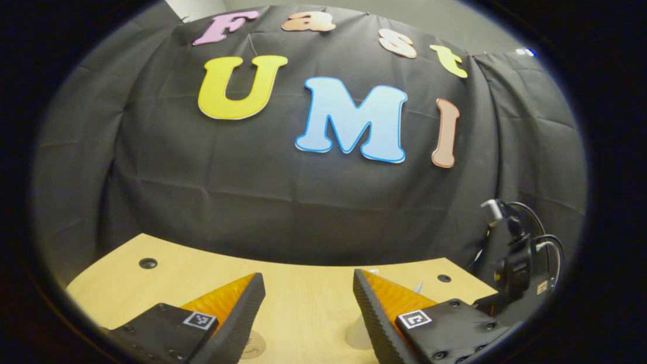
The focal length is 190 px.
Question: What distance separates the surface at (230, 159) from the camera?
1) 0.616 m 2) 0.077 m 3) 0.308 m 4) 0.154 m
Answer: 1)

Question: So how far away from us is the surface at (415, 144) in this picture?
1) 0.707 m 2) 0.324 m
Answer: 1)

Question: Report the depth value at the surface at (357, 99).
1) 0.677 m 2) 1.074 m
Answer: 1)

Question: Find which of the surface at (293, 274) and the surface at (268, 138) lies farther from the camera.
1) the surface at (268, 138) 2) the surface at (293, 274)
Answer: 1)

